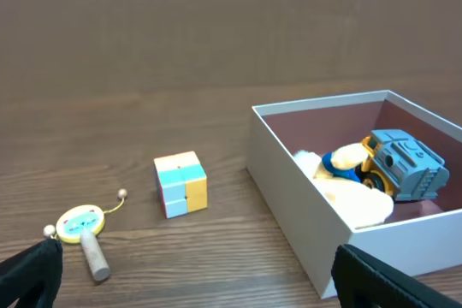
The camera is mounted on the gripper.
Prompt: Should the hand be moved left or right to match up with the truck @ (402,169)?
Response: Looks like right.

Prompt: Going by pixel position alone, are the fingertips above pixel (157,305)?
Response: Yes.

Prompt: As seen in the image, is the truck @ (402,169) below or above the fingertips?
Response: In the image, the truck @ (402,169) is above the fingertips.

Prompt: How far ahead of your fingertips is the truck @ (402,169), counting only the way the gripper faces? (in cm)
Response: Estimated 17.6cm.

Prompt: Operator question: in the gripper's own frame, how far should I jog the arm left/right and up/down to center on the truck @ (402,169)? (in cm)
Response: Move 20.7cm to the right and 6.6cm down.

